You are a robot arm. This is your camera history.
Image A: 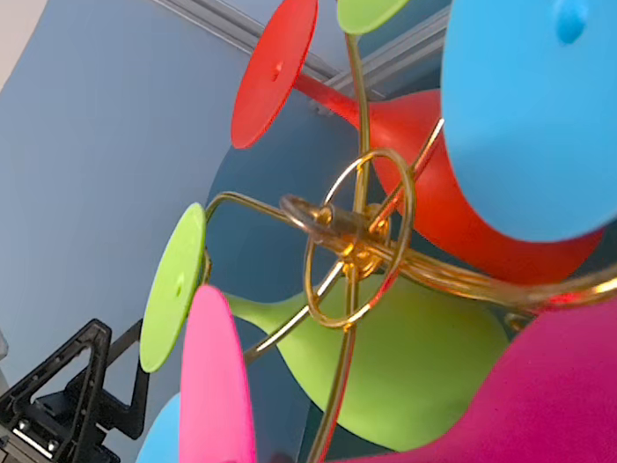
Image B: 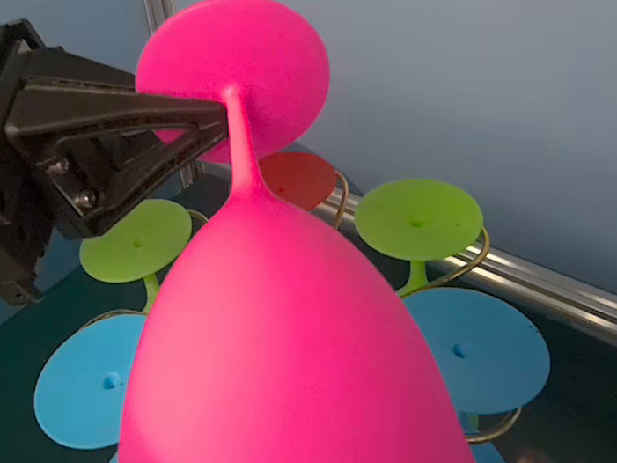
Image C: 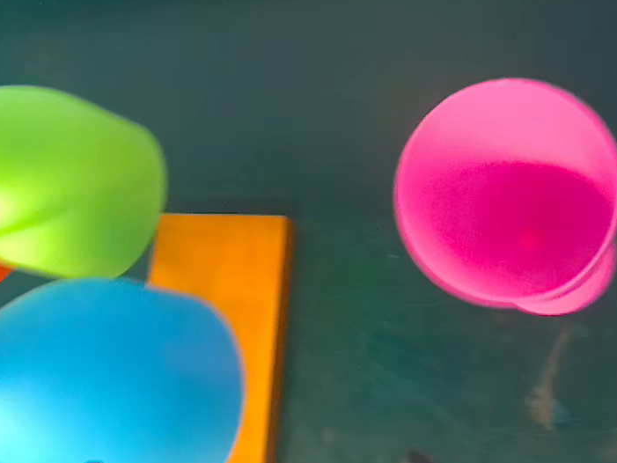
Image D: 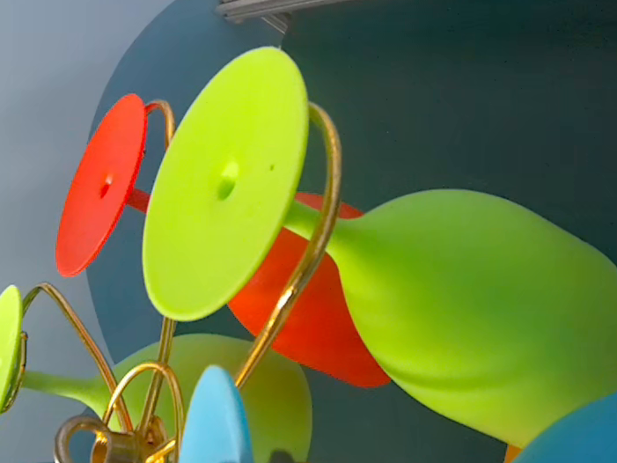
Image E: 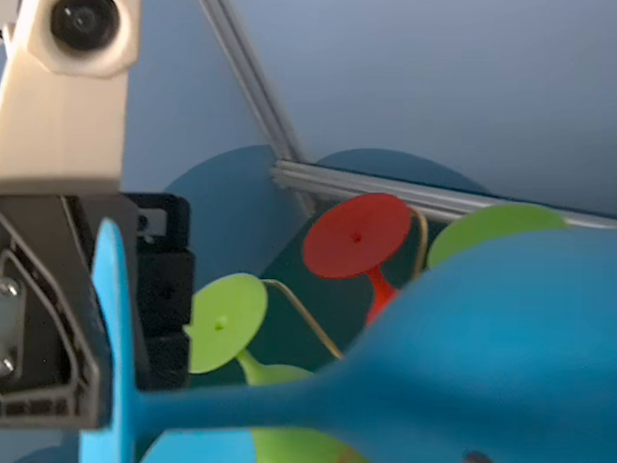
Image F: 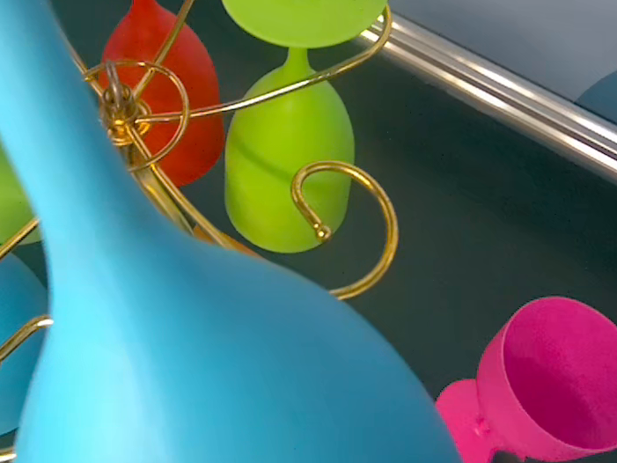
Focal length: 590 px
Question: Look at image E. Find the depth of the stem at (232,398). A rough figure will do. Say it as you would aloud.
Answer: fourteen centimetres

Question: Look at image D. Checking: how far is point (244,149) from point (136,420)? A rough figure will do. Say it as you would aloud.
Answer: twelve centimetres

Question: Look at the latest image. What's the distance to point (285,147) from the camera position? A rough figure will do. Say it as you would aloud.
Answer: thirty-two centimetres

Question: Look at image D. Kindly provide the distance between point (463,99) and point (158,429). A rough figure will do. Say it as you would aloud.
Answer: forty-four centimetres

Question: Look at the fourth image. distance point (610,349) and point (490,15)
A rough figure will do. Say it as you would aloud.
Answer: forty-three centimetres

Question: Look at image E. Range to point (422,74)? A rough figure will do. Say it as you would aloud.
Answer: seventy-four centimetres

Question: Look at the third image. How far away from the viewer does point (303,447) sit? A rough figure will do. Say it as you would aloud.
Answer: forty-three centimetres

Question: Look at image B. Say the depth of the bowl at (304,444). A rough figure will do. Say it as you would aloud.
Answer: ten centimetres

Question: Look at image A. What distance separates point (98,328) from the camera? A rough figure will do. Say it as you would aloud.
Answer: thirty-six centimetres

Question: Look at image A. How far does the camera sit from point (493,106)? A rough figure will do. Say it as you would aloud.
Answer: twelve centimetres

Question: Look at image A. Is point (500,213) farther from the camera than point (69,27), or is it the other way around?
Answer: point (69,27)

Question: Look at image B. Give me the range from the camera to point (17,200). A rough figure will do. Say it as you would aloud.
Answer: twenty-one centimetres

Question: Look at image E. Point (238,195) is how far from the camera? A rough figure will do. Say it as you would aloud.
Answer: one hundred two centimetres

